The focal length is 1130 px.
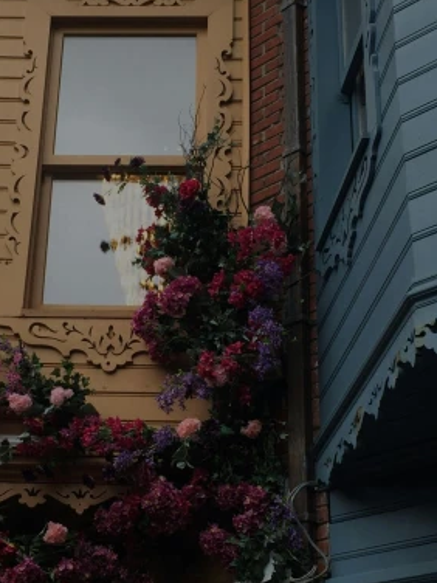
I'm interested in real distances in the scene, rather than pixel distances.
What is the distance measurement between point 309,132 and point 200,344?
1.63 m

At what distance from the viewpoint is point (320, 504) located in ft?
19.3

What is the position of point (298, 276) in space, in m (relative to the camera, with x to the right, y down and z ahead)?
(0.45, -0.08, 6.52)

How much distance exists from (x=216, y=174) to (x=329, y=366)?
5.65 feet

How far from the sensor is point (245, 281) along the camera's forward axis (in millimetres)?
6230

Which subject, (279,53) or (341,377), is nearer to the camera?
(341,377)

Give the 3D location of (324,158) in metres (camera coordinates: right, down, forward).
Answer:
(0.62, -0.78, 6.72)

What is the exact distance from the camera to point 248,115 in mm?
7373

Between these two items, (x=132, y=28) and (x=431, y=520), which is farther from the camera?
(x=132, y=28)

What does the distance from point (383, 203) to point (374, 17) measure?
1.06m

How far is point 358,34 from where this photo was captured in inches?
269

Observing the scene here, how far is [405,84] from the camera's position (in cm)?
484

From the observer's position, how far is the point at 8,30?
7.84 m

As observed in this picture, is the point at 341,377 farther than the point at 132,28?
No

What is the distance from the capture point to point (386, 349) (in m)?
4.80

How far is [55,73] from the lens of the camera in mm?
7799

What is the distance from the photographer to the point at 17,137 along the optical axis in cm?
745

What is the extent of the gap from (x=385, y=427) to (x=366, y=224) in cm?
95

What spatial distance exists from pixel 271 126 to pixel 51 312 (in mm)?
1838

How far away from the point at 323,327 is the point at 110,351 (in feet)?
4.23

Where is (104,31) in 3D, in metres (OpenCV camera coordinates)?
(-0.80, -1.82, 7.94)
